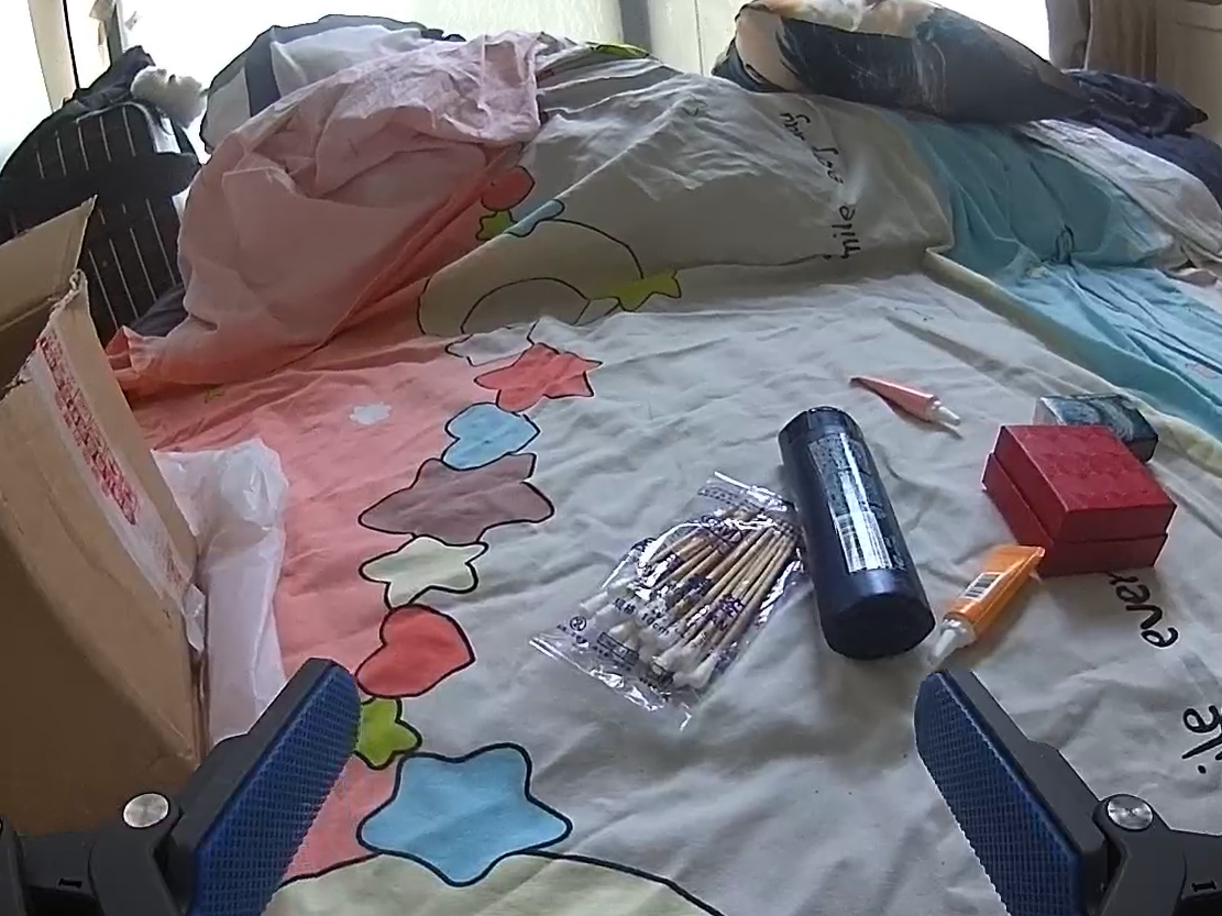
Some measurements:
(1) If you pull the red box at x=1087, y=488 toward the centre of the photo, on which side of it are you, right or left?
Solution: left
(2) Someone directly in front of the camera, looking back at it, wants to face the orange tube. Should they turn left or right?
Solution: left
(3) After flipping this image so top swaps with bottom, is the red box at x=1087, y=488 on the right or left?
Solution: right
